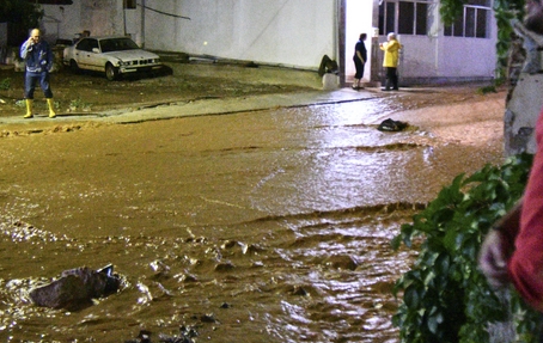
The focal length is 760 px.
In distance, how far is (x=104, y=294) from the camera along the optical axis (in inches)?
216

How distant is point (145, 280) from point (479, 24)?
2168 cm

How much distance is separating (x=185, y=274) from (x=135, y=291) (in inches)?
18.2

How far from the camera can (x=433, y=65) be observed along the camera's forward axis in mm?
23364

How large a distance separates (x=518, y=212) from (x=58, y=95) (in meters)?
18.7

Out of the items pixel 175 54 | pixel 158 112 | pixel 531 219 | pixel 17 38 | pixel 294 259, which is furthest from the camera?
pixel 17 38

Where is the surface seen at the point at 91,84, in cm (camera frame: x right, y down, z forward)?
(-529, -258, 2255)

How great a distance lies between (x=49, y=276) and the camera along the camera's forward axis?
5.93 metres

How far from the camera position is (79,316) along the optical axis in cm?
514

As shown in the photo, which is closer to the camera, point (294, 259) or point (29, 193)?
point (294, 259)

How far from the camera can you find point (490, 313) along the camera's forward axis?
2.98m

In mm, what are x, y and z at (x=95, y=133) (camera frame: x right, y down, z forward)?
(-2983, -653, 13002)

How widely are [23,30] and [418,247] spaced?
30965 mm

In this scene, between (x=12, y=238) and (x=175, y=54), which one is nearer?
(x=12, y=238)

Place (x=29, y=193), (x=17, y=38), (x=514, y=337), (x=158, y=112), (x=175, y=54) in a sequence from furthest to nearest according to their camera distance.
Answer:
(x=17, y=38)
(x=175, y=54)
(x=158, y=112)
(x=29, y=193)
(x=514, y=337)

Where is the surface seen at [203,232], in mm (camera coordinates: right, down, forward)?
(-610, 552, 6938)

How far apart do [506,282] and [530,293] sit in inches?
6.0

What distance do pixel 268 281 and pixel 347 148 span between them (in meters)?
5.26

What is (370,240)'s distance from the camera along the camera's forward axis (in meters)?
6.64

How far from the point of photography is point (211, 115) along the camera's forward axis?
14969 mm

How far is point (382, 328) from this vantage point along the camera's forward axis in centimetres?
481

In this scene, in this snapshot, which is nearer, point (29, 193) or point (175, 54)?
point (29, 193)

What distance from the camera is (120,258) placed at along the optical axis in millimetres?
6319
